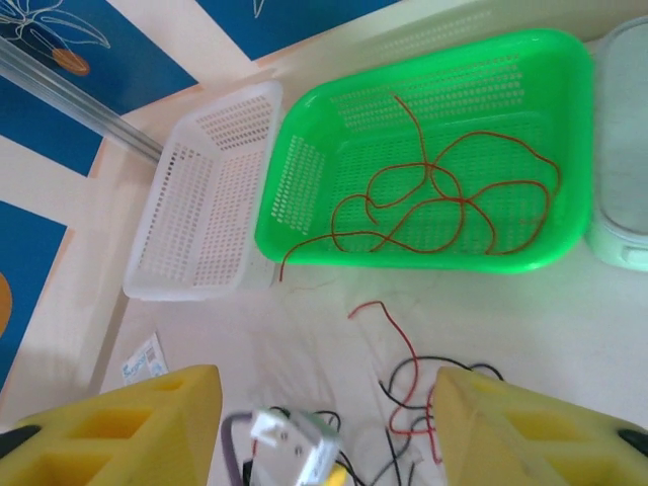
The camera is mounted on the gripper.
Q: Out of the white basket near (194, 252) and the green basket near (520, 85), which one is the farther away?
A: the white basket
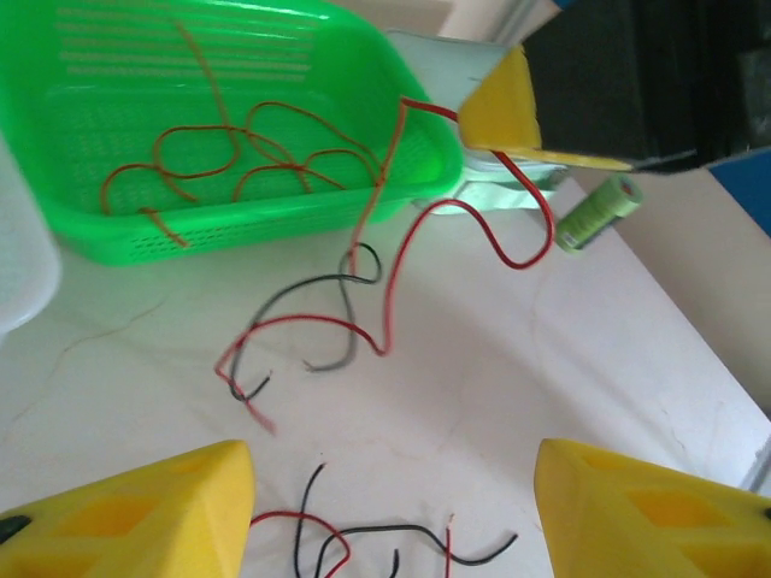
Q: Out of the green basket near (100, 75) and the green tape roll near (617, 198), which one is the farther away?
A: the green tape roll
